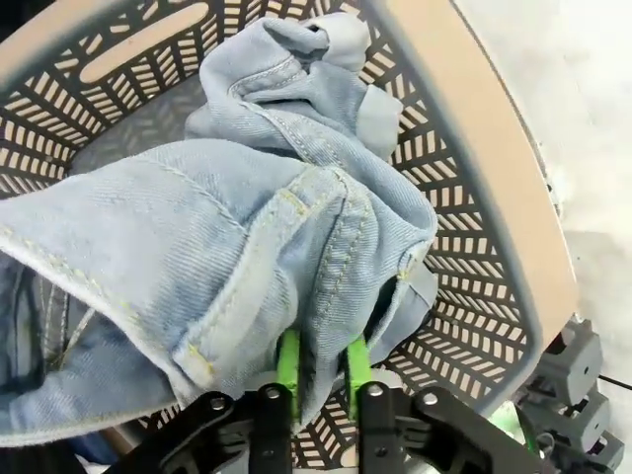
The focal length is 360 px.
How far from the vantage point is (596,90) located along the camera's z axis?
905 millimetres

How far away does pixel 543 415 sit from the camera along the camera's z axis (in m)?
1.457

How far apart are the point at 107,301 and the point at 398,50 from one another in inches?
6.73

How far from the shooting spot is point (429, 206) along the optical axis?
5.52 inches

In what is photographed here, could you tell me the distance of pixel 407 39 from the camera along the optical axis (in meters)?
0.159

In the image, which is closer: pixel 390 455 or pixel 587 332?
pixel 390 455

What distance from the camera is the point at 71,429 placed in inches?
3.28

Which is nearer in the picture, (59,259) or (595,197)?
(59,259)

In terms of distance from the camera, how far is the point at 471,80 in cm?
31.6

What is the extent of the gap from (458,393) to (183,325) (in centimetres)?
19.4

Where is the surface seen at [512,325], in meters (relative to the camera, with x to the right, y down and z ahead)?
(0.134, 0.059, 0.213)

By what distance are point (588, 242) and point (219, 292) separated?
1.722 meters

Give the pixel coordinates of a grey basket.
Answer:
(478, 147)

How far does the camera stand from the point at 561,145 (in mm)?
1193

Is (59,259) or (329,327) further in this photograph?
(329,327)

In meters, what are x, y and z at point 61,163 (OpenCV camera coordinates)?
(-0.185, -0.055, 0.211)

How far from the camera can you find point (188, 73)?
23.7cm
